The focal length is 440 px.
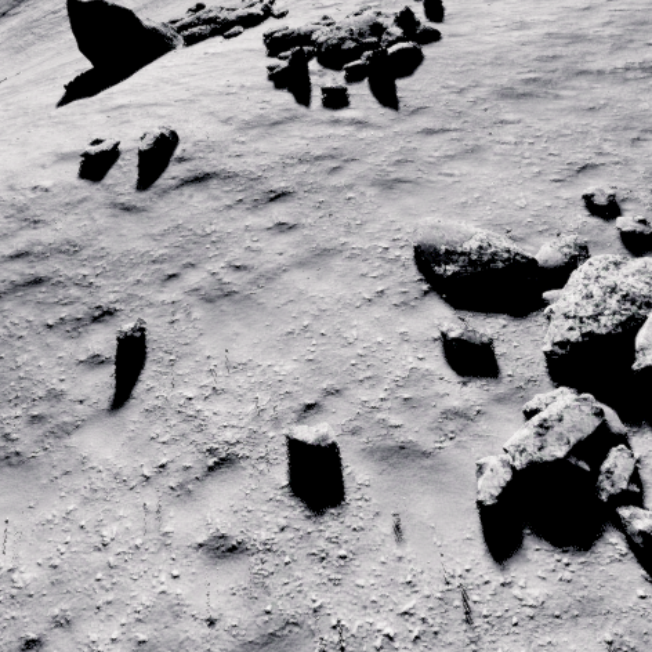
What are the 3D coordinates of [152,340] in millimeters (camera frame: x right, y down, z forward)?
(-2964, 274, 7532)

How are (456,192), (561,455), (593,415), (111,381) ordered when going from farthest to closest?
(456,192), (111,381), (593,415), (561,455)

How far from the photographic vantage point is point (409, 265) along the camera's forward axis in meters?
7.64

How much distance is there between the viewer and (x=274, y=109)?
12.0 meters

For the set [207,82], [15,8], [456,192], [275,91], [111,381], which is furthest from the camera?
[15,8]

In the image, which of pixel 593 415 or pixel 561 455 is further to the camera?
pixel 593 415

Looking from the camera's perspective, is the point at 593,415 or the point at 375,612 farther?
the point at 593,415

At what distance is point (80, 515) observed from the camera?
5.66m

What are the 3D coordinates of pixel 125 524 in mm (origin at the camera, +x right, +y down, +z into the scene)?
(-2574, 2553, 5463)

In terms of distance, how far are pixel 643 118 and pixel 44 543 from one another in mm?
13068

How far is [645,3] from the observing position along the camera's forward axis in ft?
42.1

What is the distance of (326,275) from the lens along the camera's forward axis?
305 inches

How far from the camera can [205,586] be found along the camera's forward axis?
4.86 meters

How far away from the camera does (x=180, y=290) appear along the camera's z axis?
26.8 feet

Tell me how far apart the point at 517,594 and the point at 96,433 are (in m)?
5.97

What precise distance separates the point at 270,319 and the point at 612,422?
5.00m

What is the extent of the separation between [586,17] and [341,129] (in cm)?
799

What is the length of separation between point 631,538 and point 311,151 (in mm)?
9281

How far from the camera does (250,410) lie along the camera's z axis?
6.25 meters

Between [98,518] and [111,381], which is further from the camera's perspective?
[111,381]

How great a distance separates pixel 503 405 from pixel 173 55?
1798 cm

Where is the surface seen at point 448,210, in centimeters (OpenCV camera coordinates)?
(228, -212, 846)

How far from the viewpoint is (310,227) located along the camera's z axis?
869 centimetres
